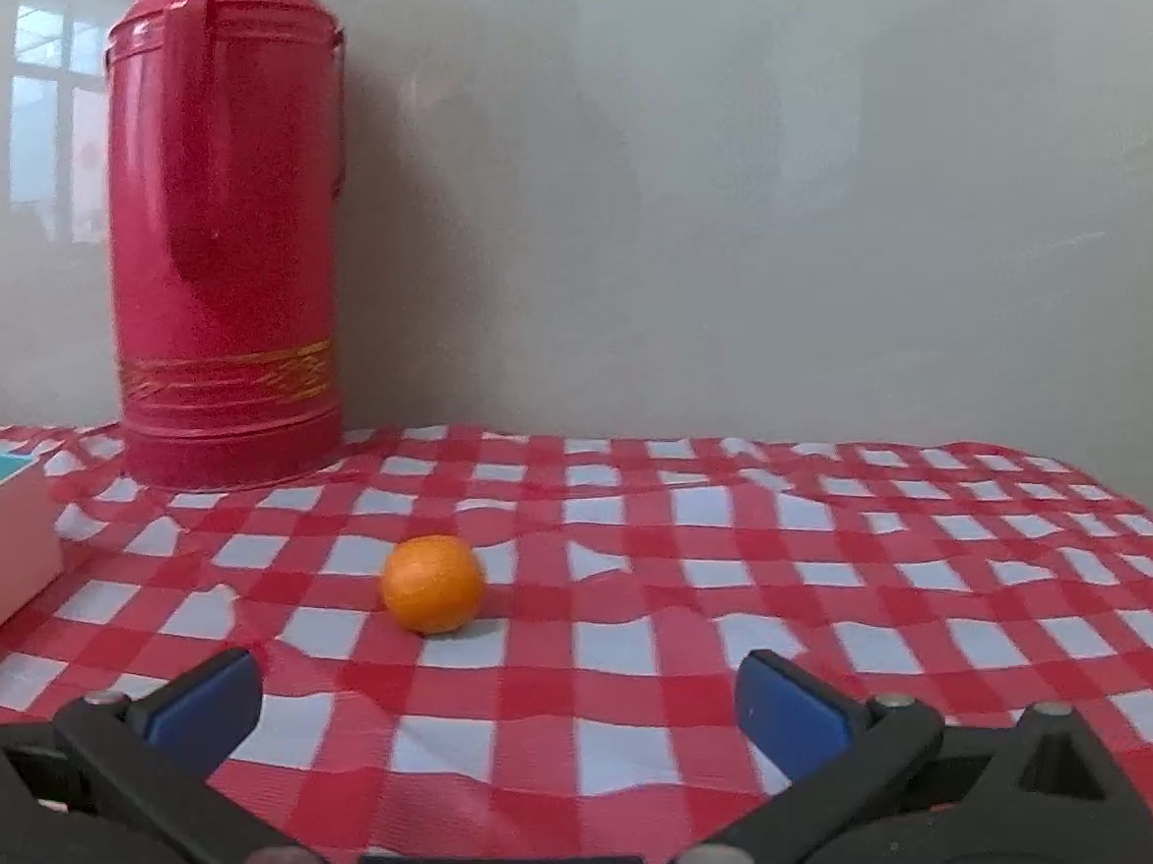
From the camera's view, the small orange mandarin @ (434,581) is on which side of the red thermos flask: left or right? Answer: right
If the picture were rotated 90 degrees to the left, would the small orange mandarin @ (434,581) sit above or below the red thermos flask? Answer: above
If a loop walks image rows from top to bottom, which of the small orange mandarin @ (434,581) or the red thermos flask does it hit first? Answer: the red thermos flask
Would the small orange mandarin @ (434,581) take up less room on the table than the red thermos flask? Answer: yes
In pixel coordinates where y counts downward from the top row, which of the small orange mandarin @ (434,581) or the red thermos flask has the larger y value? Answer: the small orange mandarin
